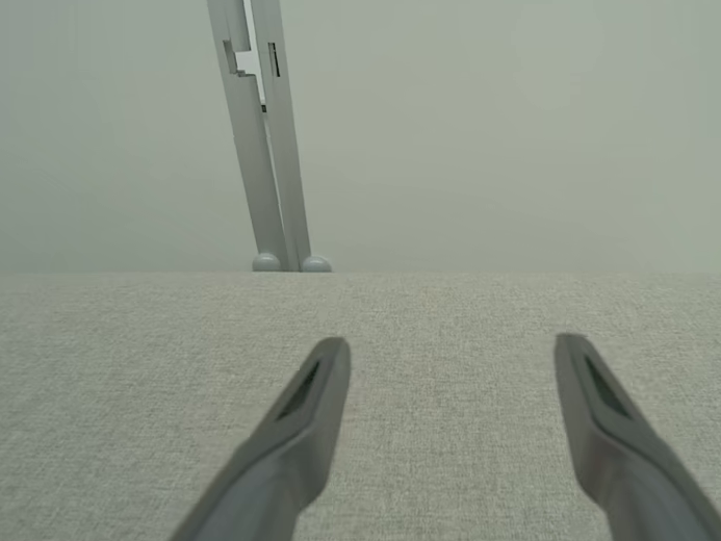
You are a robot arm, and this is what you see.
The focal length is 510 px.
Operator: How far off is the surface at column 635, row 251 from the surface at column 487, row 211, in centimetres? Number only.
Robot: 22.2
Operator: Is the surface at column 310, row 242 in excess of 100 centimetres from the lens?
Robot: no
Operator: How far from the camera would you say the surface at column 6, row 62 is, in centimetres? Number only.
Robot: 67.1
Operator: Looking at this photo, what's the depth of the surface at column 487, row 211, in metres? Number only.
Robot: 0.677
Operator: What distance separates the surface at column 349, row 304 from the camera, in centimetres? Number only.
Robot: 34.6
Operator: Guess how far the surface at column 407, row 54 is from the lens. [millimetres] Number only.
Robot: 601
